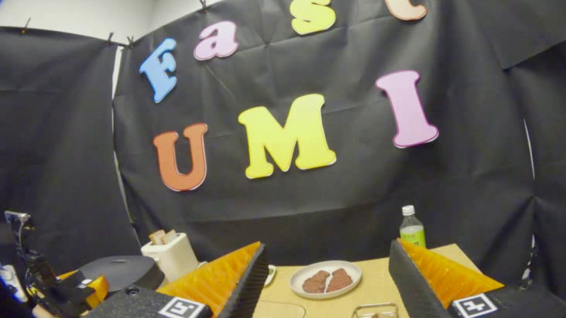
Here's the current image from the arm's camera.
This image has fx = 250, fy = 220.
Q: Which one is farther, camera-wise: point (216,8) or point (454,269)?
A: Point (216,8).
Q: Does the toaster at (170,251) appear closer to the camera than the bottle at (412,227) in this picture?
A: No.
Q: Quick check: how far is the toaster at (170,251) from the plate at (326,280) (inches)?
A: 19.4 in.
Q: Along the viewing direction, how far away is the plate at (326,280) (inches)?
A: 23.7 in.
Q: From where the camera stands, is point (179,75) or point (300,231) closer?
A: Point (300,231).
